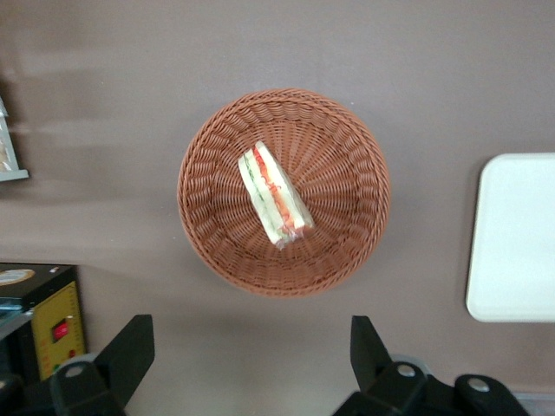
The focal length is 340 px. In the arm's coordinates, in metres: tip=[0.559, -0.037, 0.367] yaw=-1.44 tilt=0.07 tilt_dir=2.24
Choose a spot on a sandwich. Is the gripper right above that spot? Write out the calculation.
Sandwich: pixel (275, 195)
Where the gripper would land: (280, 215)
Gap right in the picture ≈ -0.006 m
Gap up in the picture ≈ 0.021 m
Picture right, in the arm's axes = (cos(yaw), sin(yaw)) = (cos(-1.44), sin(-1.44)) = (0.130, -0.991)
Picture up, in the arm's axes = (-sin(yaw), cos(yaw)) = (0.991, 0.130)
Move = gap right * picture right + gap up * picture up = -0.006 * (0.130, -0.991) + 0.021 * (0.991, 0.130) = (0.020, 0.009) m
Target = tip + move = (0.559, -0.037) + (0.020, 0.009) = (0.579, -0.028) m
Distance to move = sqrt(0.020^2 + 0.009^2) = 0.022 m
Lined up (within 0.02 m)? 0.022 >= 0.02, so no
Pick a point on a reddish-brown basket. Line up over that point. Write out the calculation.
Reddish-brown basket: pixel (208, 225)
Where the gripper would land: (280, 215)
Gap right in the picture ≈ -0.113 m
Gap up in the picture ≈ -0.037 m
Picture right, in the arm's axes = (cos(yaw), sin(yaw)) = (cos(-1.44), sin(-1.44)) = (0.130, -0.991)
Picture up, in the arm's axes = (-sin(yaw), cos(yaw)) = (0.991, 0.130)
Move = gap right * picture right + gap up * picture up = -0.113 * (0.130, -0.991) + (-0.037) * (0.991, 0.130) = (-0.051, 0.107) m
Target = tip + move = (0.559, -0.037) + (-0.051, 0.107) = (0.508, 0.070) m
Distance to move = sqrt((-0.051)^2 + 0.107^2) = 0.119 m
Lined up already (within 0.02 m)? 0.119 >= 0.02, so no
